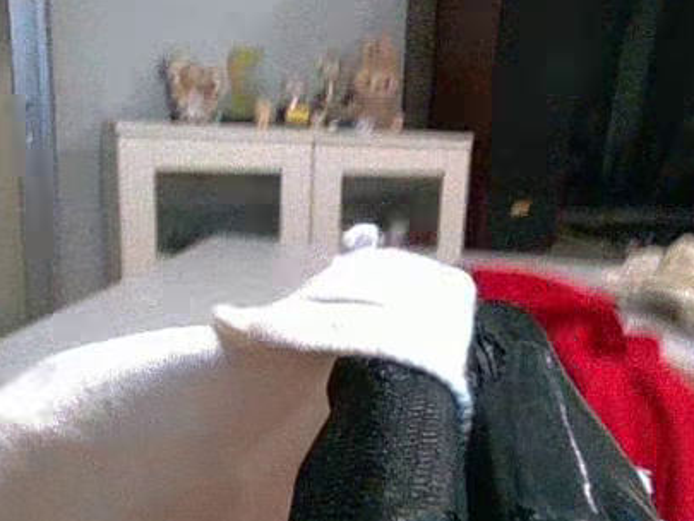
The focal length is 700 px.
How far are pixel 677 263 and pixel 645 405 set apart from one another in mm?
492

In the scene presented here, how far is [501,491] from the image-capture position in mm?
60

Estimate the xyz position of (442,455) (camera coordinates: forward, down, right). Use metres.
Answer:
(0.061, 0.017, 0.009)

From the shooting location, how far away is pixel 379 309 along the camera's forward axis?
0.245 ft

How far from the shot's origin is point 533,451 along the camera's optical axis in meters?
0.062

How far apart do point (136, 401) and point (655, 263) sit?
95.1cm

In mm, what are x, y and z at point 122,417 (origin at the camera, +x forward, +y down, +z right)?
(103, 23, -33)

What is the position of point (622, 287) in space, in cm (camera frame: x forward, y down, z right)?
(88.2, 3.6, 35.8)

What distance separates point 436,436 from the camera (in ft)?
0.205

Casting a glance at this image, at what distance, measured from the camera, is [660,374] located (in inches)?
19.73

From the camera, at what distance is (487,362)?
2.93 inches

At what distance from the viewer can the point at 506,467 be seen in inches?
2.43

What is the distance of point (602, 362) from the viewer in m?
0.514

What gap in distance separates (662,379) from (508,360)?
1.546 ft

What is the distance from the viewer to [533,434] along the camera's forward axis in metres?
0.064
